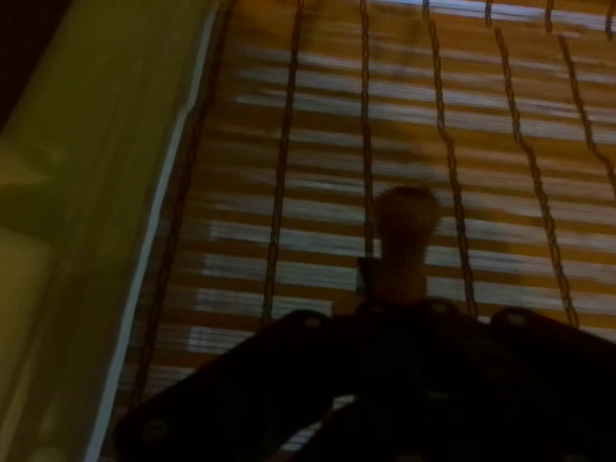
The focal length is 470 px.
I need to know which is nearer the camera, the point at (538, 86) or the point at (443, 271).

point at (443, 271)

Can you tell how far the point at (553, 43) is from the camera, in m? Just the number.

0.365

Please tell me the depth of the point at (89, 69) as seen from the camera. I need it in m. Just the number.

0.225

How much distance separates the camera from the point at (610, 285), in m? Just the number.

0.250

At what distance from the camera does the point at (595, 110) appear, in m? Just the number.

0.329

Depth estimate for the point at (310, 183), please. I need it in m. Just the number.

0.266

